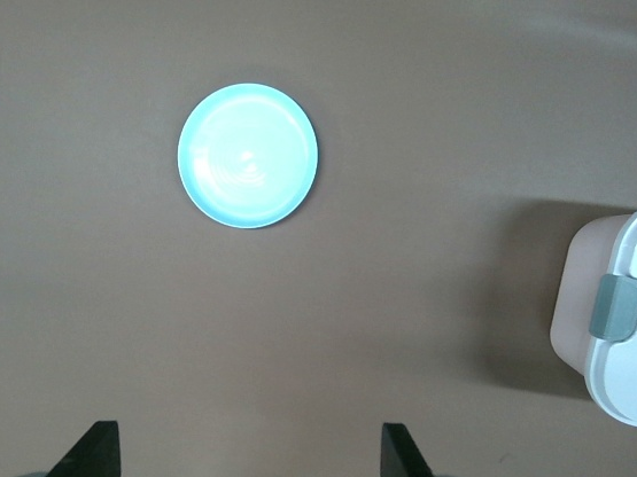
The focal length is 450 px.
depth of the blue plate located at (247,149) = 592 millimetres.
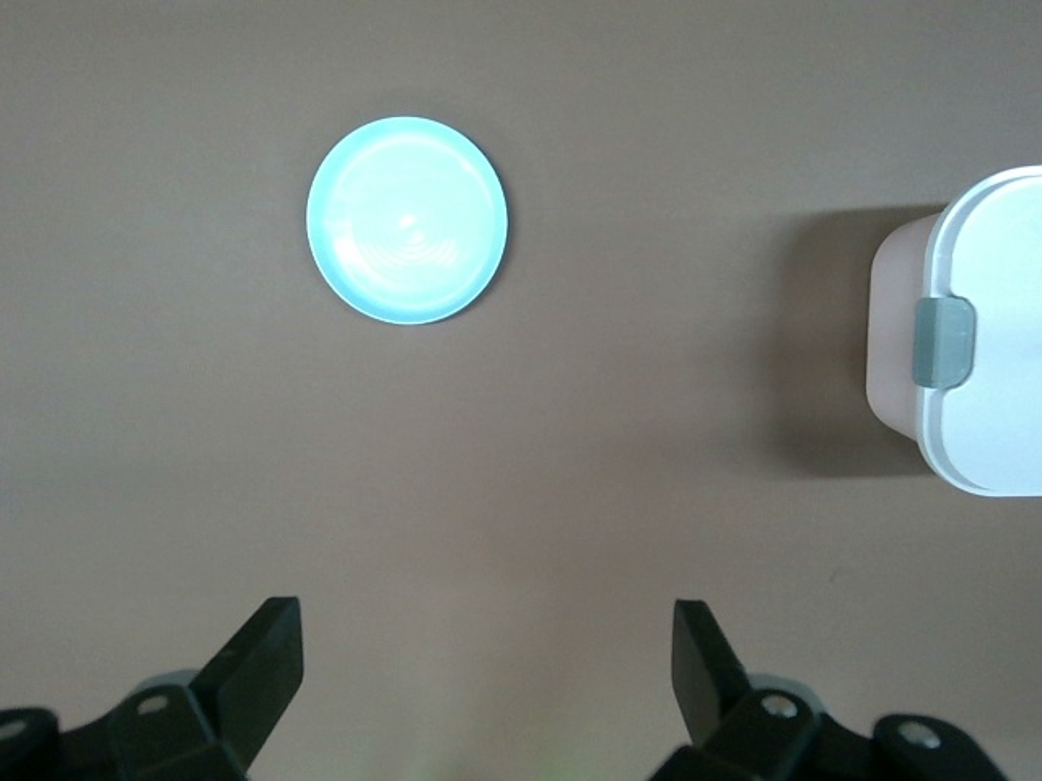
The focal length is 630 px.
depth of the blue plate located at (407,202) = 585 millimetres.
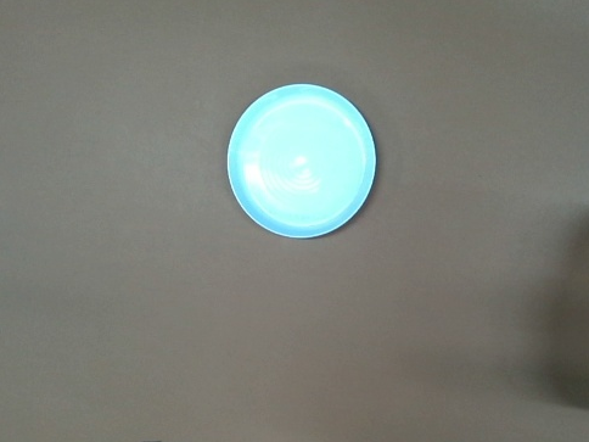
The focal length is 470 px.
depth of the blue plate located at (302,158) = 593 millimetres.
